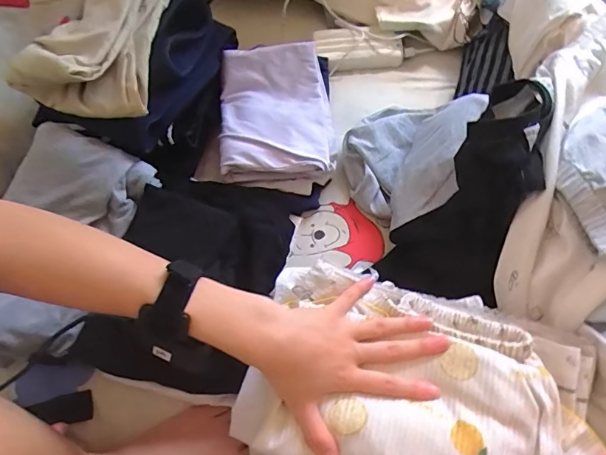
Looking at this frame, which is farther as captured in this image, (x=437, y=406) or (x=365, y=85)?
(x=365, y=85)

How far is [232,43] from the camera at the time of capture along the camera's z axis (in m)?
0.59

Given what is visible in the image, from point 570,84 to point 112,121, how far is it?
483 mm

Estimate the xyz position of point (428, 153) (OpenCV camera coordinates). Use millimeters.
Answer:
(149, -88, 493)

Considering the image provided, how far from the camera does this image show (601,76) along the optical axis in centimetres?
45.1

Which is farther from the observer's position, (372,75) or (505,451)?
(372,75)

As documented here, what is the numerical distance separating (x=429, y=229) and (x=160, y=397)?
366 millimetres

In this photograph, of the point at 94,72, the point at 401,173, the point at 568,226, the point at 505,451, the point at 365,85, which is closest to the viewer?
the point at 505,451

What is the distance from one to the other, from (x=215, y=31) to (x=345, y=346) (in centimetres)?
43.3

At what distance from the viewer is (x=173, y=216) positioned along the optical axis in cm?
46.5

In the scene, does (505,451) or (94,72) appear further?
(94,72)

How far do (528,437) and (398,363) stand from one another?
0.12 meters

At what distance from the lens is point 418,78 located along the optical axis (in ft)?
2.09

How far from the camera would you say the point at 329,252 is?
53.2 cm

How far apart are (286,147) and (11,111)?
35.7 cm

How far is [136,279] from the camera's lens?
0.30m

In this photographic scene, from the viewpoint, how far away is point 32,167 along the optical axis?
45.4 centimetres

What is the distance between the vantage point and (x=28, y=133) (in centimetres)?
55.3

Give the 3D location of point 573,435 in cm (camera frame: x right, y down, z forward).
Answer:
(22.8, 17.5, 34.6)

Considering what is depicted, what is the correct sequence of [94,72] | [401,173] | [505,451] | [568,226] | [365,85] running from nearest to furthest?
[505,451]
[568,226]
[94,72]
[401,173]
[365,85]

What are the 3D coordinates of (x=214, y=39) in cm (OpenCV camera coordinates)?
(-11.4, -24.3, 55.1)

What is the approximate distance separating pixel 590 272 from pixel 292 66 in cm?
43.0

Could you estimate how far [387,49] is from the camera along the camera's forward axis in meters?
0.64
